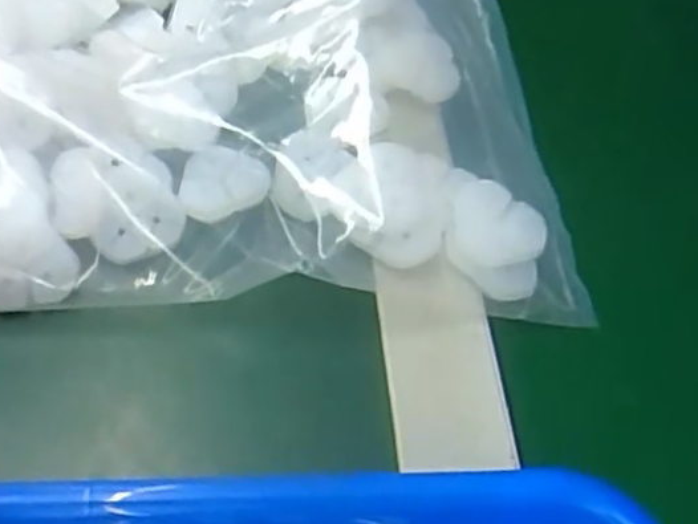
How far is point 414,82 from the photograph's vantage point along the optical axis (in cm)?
37.9

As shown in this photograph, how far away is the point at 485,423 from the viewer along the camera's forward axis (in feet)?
1.05

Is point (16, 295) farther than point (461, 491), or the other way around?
point (16, 295)

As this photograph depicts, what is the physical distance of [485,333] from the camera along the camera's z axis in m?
0.32

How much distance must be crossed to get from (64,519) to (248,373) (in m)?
0.10

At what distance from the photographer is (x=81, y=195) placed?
1.001ft

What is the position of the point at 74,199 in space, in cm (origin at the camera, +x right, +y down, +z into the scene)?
(-10.6, -2.4, 30.6)

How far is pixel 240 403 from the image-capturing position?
1.027 ft

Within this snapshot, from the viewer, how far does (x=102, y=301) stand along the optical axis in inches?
11.56

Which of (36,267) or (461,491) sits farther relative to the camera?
(36,267)

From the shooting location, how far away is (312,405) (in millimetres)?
315

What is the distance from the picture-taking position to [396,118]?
1.219 ft

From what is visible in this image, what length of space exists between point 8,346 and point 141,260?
59 millimetres

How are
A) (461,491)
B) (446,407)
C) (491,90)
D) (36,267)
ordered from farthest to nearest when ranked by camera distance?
1. (491,90)
2. (446,407)
3. (36,267)
4. (461,491)

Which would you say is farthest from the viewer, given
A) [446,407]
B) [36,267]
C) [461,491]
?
[446,407]

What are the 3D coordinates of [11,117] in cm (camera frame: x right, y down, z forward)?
(-13.1, -5.6, 30.1)

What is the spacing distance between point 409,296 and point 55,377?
5.40 inches

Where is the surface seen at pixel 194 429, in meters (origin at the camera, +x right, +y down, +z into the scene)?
(-0.059, 0.064, 0.313)

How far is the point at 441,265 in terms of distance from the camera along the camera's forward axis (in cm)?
32.5

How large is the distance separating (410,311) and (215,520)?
0.369 feet

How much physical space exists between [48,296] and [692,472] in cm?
66.2

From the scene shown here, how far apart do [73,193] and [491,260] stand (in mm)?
162
